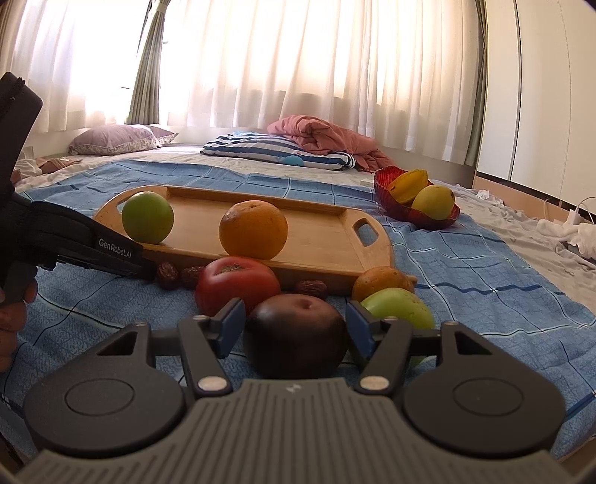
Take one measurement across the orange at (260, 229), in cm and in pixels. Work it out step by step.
True size ≈ 6.6 cm
Opposite edges: (219, 224), (287, 233)
Size in pixels = √((287 − 219)² + (233 − 224)²) = 69 px
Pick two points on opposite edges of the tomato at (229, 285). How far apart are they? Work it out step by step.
True size ≈ 6.3 cm
Opposite edges: (197, 286), (279, 284)
Size in pixels = √((279 − 197)² + (286 − 284)²) = 82 px
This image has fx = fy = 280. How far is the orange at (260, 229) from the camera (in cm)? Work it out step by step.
Distance = focal length × true size / size in pixels = 280 × 6.6 / 69 = 26.8 cm
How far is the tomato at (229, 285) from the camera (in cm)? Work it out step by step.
Distance = focal length × true size / size in pixels = 280 × 6.3 / 82 = 21.5 cm
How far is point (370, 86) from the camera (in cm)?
153.3
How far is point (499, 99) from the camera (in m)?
1.16
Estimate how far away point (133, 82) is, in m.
1.36
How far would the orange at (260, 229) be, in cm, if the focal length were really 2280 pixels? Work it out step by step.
Distance = focal length × true size / size in pixels = 2280 × 6.6 / 69 = 218.1 cm
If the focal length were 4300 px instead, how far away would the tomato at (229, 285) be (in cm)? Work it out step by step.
Distance = focal length × true size / size in pixels = 4300 × 6.3 / 82 = 330.4 cm
